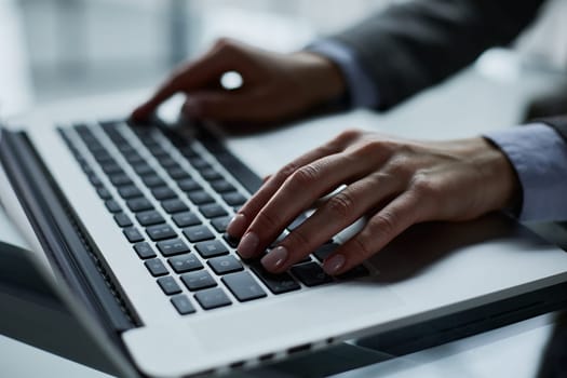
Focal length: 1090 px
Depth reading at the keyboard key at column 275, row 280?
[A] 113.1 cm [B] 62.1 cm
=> B
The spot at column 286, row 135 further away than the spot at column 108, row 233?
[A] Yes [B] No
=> A
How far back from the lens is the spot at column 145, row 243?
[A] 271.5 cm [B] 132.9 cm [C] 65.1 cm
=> C
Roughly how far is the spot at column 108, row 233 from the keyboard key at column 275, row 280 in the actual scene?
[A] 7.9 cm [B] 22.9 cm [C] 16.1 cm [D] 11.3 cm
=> D
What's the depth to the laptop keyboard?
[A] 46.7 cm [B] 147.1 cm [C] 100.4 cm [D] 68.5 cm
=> D
